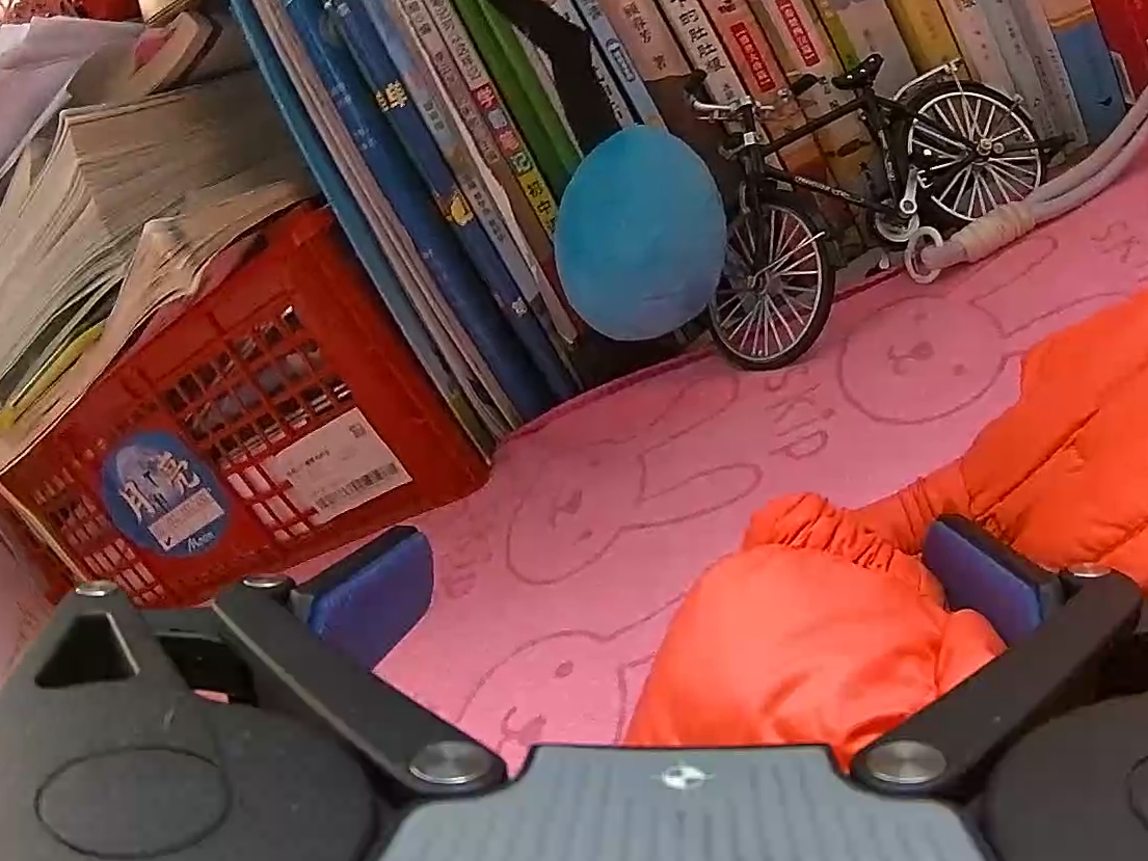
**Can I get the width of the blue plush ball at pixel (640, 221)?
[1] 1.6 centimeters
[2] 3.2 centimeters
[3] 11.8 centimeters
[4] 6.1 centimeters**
4

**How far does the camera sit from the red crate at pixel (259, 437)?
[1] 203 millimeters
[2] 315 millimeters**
2

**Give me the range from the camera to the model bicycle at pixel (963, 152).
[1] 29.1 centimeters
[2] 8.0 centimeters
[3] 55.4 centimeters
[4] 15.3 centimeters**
1

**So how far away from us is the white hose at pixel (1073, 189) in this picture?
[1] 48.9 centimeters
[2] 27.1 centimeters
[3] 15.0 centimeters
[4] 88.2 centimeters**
2

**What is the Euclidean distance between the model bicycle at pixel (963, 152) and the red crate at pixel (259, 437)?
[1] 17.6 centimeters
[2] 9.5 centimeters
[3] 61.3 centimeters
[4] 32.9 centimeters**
4

